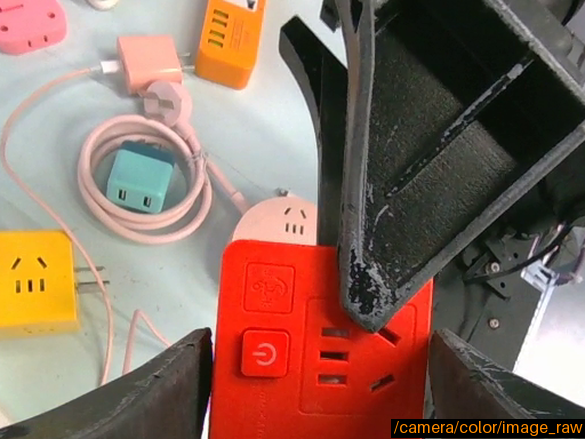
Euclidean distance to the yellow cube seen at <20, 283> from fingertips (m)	0.23
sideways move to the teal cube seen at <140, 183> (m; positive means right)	-0.13
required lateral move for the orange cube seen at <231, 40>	left
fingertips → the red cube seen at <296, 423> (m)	0.03
